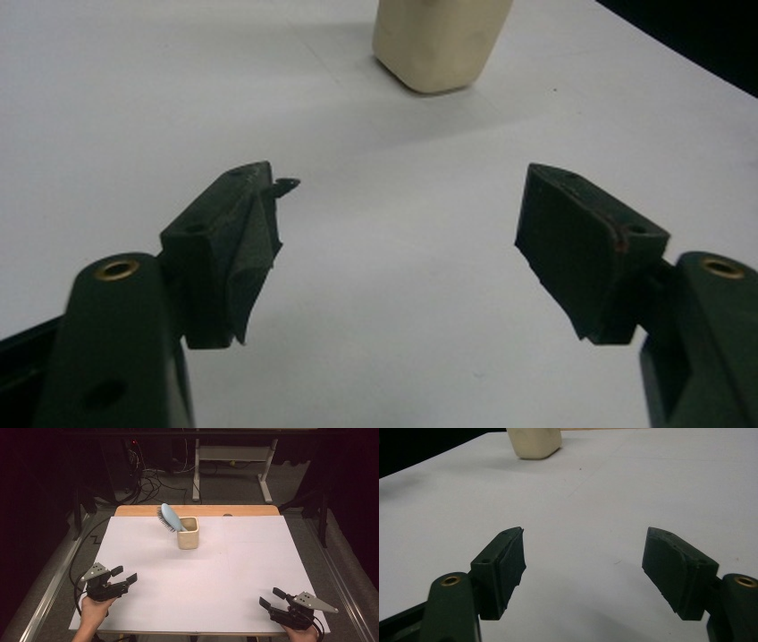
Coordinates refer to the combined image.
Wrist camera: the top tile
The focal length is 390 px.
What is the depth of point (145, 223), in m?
0.19
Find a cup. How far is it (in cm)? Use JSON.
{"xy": [438, 42], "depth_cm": 28.0}
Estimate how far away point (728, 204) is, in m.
0.32
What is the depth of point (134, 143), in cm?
22.1
